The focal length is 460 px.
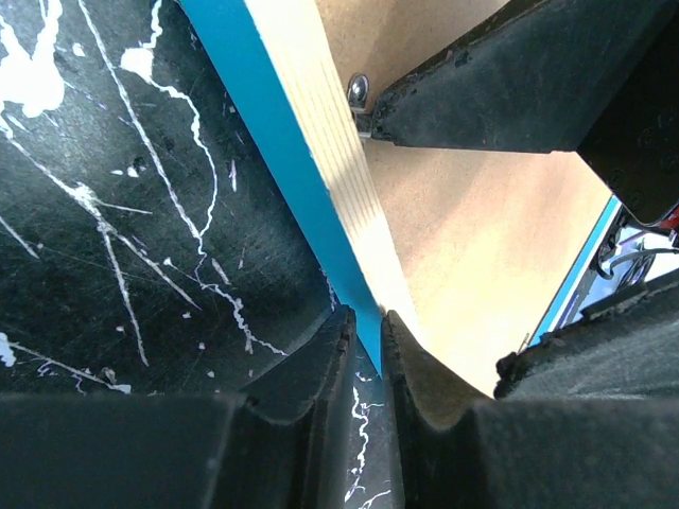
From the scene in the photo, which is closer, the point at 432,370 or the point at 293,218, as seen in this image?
the point at 432,370

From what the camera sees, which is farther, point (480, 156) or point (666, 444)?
point (480, 156)

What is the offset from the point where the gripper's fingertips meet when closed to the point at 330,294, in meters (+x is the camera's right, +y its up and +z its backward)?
(-0.011, 0.006, -0.007)

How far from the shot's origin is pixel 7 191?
78mm

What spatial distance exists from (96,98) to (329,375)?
66mm

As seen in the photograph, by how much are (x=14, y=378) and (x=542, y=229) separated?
0.290 m

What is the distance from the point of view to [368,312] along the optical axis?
0.495 feet

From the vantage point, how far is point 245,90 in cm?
9.5

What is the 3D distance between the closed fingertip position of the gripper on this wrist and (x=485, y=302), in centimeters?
13.5

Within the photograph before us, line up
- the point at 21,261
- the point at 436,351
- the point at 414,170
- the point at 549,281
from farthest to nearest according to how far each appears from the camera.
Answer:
the point at 549,281
the point at 436,351
the point at 414,170
the point at 21,261

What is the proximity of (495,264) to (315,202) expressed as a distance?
16.6cm

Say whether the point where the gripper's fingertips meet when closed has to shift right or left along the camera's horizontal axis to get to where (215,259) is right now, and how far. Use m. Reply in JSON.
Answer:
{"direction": "left", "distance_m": 0.039}

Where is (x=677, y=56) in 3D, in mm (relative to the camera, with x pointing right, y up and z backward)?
(91, 53, -116)

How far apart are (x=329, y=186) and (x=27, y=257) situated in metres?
0.060

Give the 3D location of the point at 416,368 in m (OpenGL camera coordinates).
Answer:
(0.015, -0.023, -0.090)

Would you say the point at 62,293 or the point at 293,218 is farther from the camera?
the point at 293,218

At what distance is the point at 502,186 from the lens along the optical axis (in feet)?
0.708

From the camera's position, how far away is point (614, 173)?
0.136 meters

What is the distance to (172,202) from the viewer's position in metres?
0.101

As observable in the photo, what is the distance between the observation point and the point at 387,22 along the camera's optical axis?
11.7cm

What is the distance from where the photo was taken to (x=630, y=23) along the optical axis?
114 mm

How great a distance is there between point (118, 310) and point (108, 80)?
0.046 metres

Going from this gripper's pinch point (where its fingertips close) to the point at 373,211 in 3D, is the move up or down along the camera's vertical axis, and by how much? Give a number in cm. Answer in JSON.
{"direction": "up", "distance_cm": 3.1}

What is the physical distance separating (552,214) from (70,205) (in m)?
0.289

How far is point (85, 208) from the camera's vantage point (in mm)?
88

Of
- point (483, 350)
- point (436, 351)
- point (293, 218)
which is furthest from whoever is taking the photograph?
point (483, 350)

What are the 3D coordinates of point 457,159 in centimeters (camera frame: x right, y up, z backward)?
(4.5, 3.6, -17.2)
